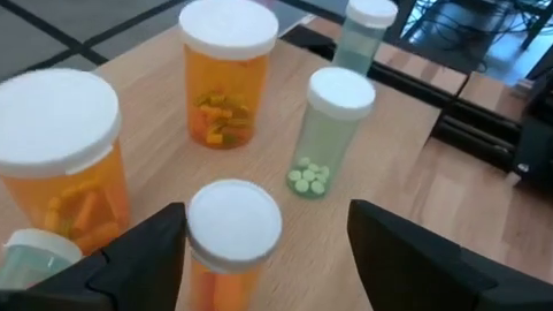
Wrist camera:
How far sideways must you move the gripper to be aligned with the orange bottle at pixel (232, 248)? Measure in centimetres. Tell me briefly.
About 1.0 cm to the left.
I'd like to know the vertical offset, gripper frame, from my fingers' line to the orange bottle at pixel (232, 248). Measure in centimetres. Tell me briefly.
Go 0.1 cm down.
